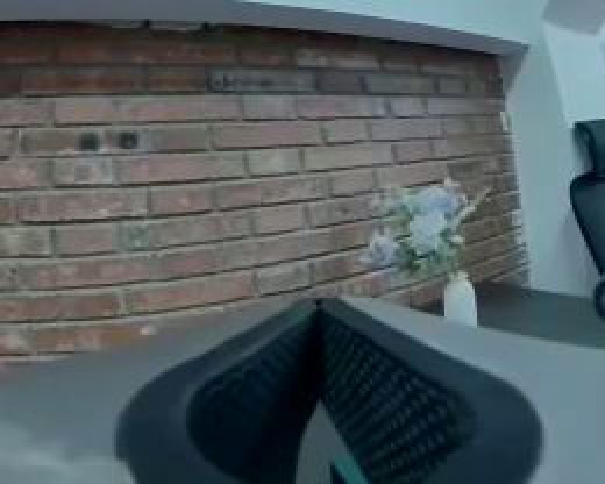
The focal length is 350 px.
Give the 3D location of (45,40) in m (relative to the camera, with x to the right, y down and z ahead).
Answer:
(-0.472, -0.323, 0.470)

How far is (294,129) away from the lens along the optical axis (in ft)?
2.220

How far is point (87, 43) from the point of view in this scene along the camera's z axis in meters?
0.500

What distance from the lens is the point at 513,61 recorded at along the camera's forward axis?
84.5 cm

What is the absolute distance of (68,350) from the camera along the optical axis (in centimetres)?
57.9

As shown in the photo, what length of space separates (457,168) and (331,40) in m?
0.461

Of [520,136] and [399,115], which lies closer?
[399,115]

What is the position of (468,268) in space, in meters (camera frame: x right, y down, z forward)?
(0.426, 0.086, 0.897)

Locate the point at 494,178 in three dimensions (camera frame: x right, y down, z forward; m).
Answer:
(0.540, -0.153, 0.914)

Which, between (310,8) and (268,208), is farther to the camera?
(268,208)

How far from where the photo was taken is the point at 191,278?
25.34 inches

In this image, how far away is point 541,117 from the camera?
0.831 meters

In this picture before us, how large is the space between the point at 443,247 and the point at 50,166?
0.677 meters

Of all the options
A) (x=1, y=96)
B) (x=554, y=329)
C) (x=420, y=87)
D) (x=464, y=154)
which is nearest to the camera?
(x=1, y=96)

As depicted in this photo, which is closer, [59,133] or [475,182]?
[59,133]

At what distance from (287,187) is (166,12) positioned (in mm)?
398

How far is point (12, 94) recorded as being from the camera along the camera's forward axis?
0.470 metres

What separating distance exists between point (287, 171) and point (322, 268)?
212 mm

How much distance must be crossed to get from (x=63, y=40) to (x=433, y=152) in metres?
0.847

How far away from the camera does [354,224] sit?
0.756 m

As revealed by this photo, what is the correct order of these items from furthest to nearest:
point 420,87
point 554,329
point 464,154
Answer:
point 464,154
point 420,87
point 554,329

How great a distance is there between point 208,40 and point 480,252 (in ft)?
2.790

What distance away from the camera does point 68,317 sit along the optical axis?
57.3cm
